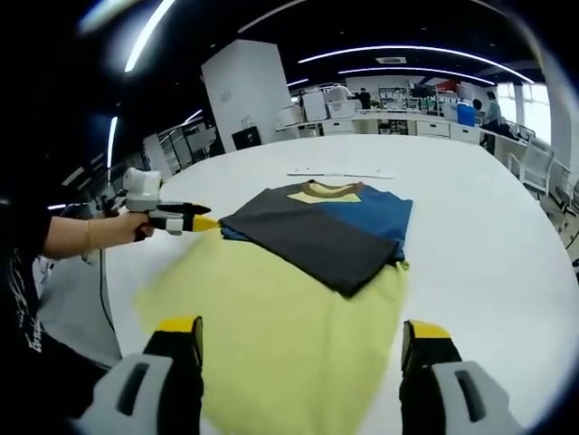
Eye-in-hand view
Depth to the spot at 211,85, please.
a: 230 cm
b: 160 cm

a

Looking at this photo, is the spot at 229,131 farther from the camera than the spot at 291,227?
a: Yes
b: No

a

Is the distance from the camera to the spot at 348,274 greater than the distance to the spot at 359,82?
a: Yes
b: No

b

